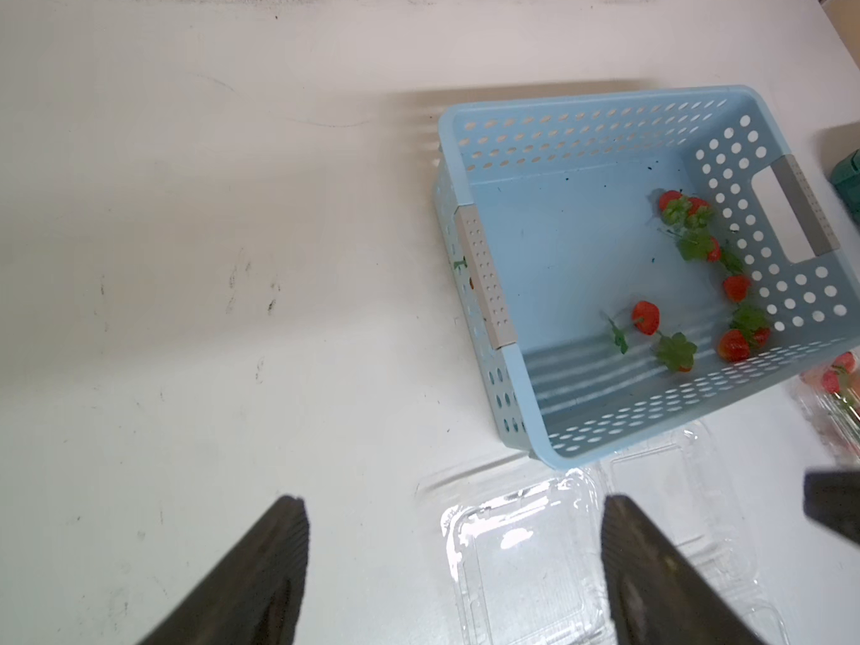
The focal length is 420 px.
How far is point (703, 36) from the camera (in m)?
0.509
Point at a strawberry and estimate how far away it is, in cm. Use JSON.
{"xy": [644, 317], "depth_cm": 34.1}
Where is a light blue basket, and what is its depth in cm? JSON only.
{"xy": [552, 175], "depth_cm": 37.4}
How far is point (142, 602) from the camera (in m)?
0.221
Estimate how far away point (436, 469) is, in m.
0.278
